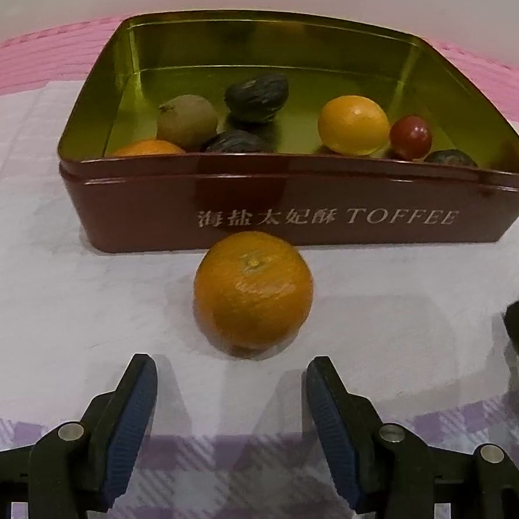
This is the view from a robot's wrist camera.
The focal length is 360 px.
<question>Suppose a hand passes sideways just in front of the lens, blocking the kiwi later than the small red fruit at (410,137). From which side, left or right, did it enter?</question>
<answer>right</answer>
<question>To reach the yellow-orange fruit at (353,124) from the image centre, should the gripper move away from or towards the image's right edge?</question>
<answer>towards</answer>
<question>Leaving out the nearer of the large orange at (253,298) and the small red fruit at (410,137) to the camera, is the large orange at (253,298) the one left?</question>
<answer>no</answer>
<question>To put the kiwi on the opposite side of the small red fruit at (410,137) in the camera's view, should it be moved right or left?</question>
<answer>right</answer>
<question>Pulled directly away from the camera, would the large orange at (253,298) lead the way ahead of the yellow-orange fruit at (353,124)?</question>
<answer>no</answer>
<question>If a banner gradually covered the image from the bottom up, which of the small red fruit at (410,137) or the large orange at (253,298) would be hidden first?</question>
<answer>the large orange</answer>
